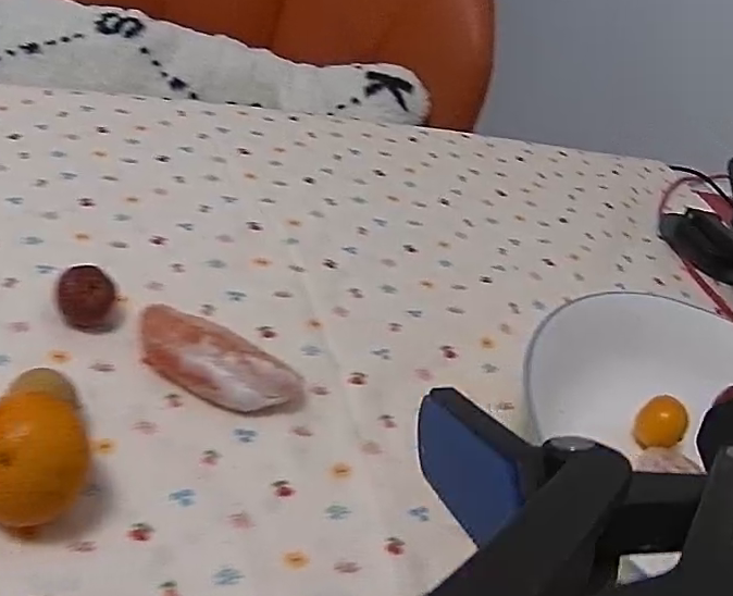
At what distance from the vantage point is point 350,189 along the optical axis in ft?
1.616

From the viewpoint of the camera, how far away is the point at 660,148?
1.362m

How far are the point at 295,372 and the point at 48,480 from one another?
0.121 m

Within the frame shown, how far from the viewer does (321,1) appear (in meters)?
0.838

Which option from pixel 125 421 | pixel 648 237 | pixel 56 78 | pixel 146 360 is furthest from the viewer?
pixel 56 78

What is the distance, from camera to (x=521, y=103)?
5.782 ft

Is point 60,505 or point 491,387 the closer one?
point 60,505

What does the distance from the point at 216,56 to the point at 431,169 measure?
12.78 inches

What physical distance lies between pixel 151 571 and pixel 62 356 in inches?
4.18

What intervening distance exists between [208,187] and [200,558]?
0.810 feet

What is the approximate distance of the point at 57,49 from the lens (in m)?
0.715

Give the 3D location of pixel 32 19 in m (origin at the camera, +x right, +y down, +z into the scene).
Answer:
(-0.329, -0.278, 0.724)

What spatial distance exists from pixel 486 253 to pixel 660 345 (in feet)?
0.406

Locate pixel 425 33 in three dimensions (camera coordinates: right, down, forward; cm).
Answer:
(6.6, -26.6, 79.5)

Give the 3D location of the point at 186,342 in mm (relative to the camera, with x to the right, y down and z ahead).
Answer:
(-69, 17, 309)

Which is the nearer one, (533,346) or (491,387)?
(533,346)

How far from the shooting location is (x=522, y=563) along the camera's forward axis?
79 millimetres

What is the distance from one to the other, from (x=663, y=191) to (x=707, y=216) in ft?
0.255

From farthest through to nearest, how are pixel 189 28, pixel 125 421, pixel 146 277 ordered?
pixel 189 28, pixel 146 277, pixel 125 421

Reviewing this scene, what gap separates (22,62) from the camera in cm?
70.7

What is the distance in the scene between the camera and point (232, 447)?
0.299 meters

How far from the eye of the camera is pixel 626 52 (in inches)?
56.47

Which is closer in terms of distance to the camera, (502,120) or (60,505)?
(60,505)
